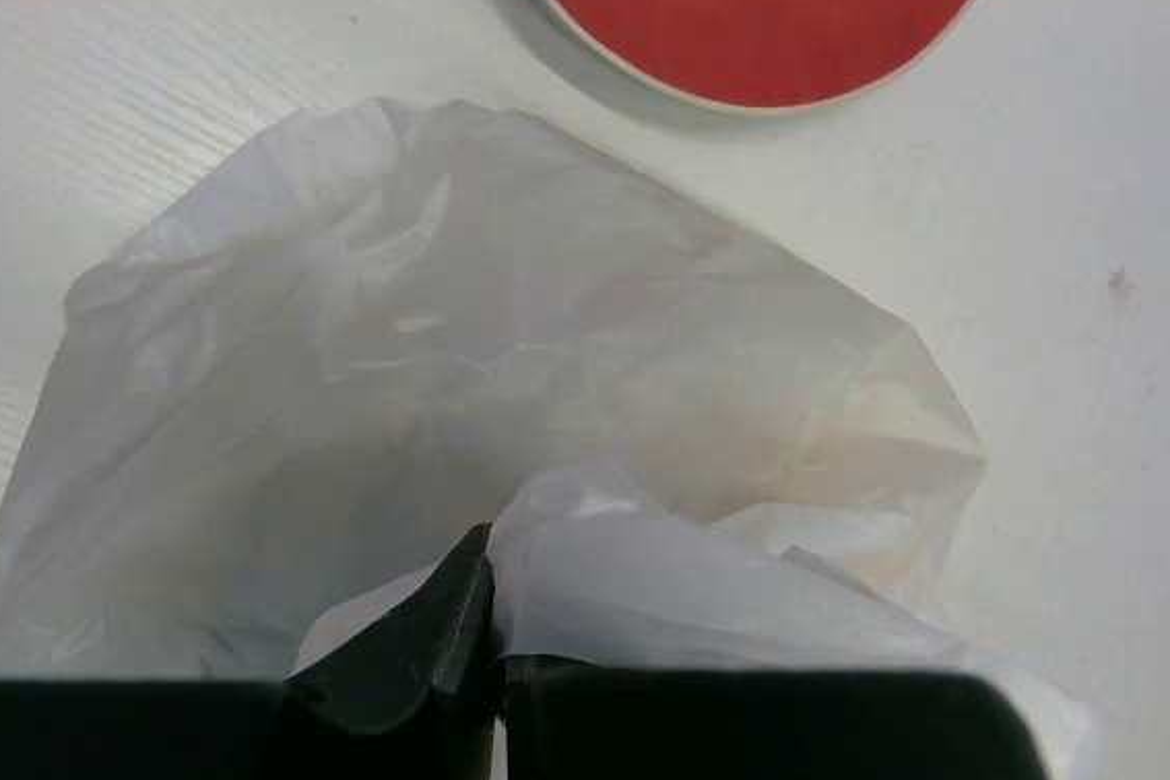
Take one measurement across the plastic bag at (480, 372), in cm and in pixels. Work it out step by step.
True span: about 31.1 cm
Endpoints: (36, 415), (913, 331)
Span in the image = sqrt((913 - 36)^2 + (415 - 331)^2) = 881 px
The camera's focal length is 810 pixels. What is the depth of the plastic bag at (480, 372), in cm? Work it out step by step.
Distance = focal length * true span / span in the image = 810 * 31.1 / 881 = 28.6 cm
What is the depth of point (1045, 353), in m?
0.357
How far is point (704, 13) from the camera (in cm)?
26.2
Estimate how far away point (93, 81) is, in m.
0.225
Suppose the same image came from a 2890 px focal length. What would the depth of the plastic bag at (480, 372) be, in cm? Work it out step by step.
Distance = focal length * true span / span in the image = 2890 * 31.1 / 881 = 102.0 cm
